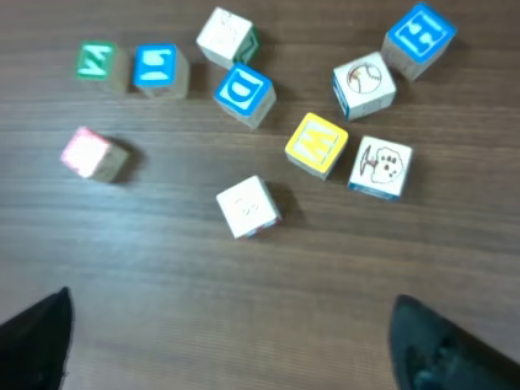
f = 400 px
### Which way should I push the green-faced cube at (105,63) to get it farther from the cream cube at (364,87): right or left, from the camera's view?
left

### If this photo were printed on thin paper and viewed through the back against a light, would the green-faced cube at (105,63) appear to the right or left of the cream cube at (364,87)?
right

